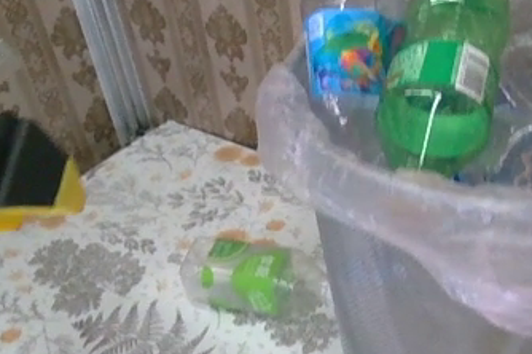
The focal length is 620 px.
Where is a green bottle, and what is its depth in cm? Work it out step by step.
Pixel: (435, 107)
Edges: (392, 60), (498, 81)
Size in the image = √((498 - 392)² + (81 - 60)²) = 108 px
Physical size ≈ 5.7 cm
Depth = focal length × physical size / size in the image = 620 × 5.7 / 108 = 32.7 cm
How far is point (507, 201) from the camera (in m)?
0.258
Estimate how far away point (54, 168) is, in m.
0.385
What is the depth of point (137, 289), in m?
0.666
